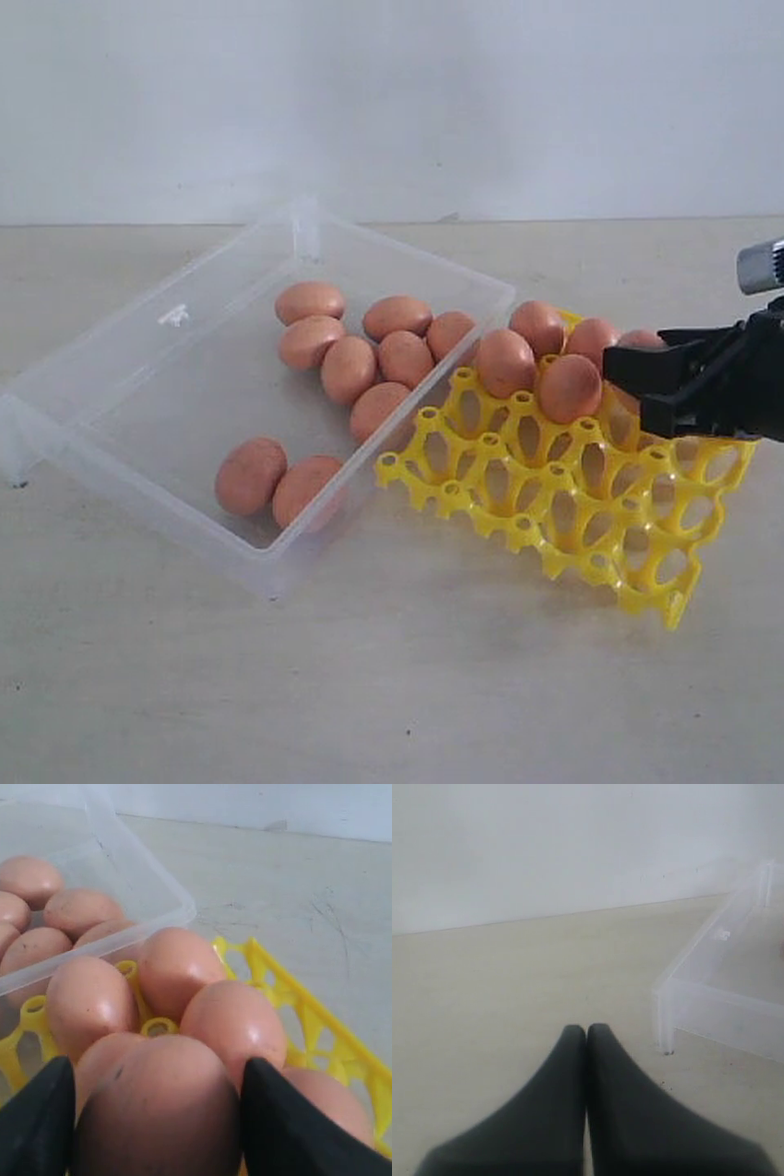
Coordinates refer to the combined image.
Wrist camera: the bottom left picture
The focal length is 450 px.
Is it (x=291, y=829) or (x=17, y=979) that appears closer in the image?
(x=17, y=979)

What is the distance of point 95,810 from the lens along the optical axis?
41.1cm

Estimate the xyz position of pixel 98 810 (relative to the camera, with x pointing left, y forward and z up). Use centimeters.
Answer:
(8.8, 40.4, 15.4)

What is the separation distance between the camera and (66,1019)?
0.643ft

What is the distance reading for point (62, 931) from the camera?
0.956 feet

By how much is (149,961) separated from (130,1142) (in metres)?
0.125

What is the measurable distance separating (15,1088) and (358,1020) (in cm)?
18.5

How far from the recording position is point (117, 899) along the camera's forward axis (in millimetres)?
371

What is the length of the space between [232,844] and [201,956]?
239 mm

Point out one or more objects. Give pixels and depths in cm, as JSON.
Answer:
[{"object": "brown egg", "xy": [159, 1126], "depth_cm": 9.6}]

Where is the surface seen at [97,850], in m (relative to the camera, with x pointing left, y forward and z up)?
(0.097, 0.440, 0.128)

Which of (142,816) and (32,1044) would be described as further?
(142,816)

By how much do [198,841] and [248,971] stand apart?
20.4 cm

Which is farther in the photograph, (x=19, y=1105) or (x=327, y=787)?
(x=327, y=787)

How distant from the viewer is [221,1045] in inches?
6.75

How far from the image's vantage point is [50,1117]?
0.305 feet

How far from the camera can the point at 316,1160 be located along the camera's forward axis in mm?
75

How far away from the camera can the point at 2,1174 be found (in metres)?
0.067
